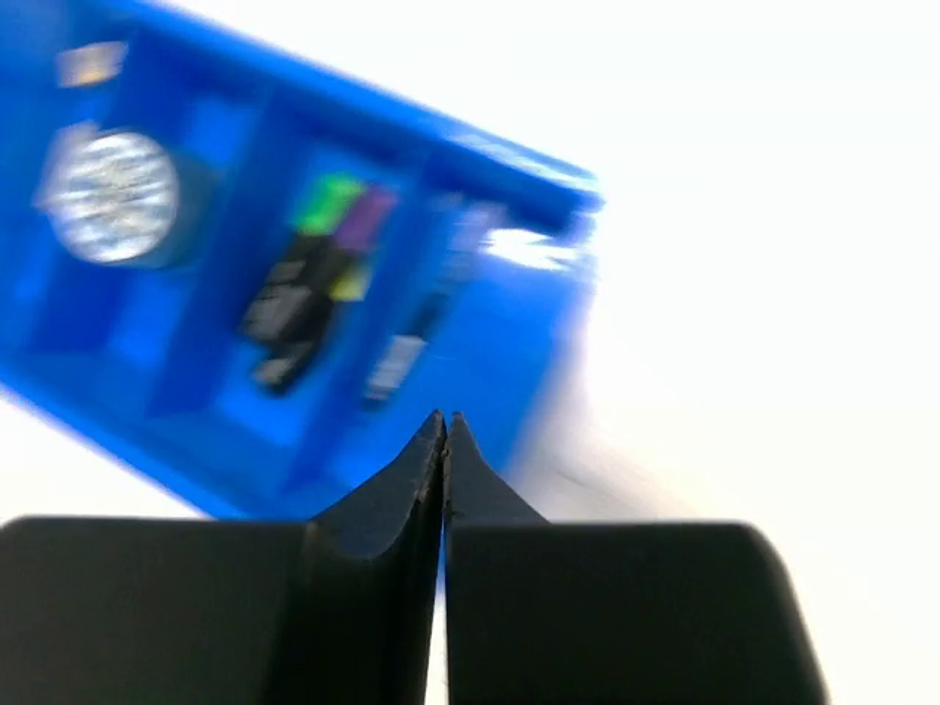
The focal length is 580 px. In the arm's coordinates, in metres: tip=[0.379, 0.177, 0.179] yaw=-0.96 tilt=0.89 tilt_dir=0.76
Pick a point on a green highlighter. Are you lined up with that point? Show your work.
Green highlighter: pixel (338, 191)
Going straight down, the gripper lands at: (513, 390)
Error right in the image ≈ -0.097 m
Error up in the image ≈ 0.108 m
Image right, in the arm's axes = (cos(yaw), sin(yaw)) = (cos(-0.96), sin(-0.96)) = (0.574, -0.819)
Image up, in the arm's axes = (-sin(yaw), cos(yaw)) = (0.819, 0.574)
Move = error right * image right + error up * image up = -0.097 * (0.574, -0.819) + 0.108 * (0.819, 0.574) = (0.033, 0.141) m
Goal = tip + move = (0.379, 0.177) + (0.033, 0.141) = (0.412, 0.318) m
Length of the move = sqrt(0.033^2 + 0.141^2) = 0.145 m
Lined up (within 0.02 m)? 0.145 >= 0.02, so no
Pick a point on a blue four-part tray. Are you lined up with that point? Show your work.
Blue four-part tray: pixel (128, 353)
Going straight down, the gripper lands at: (513, 390)
Error right in the image ≈ -0.235 m
Error up in the image ≈ 0.018 m
Image right, in the arm's axes = (cos(yaw), sin(yaw)) = (cos(-0.96), sin(-0.96)) = (0.574, -0.819)
Image up, in the arm's axes = (-sin(yaw), cos(yaw)) = (0.819, 0.574)
Move = error right * image right + error up * image up = -0.235 * (0.574, -0.819) + 0.018 * (0.819, 0.574) = (-0.120, 0.203) m
Goal = tip + move = (0.379, 0.177) + (-0.120, 0.203) = (0.259, 0.380) m
Length of the move = sqrt((-0.120)^2 + 0.203^2) = 0.236 m
Lined up (within 0.02 m)? 0.236 >= 0.02, so no
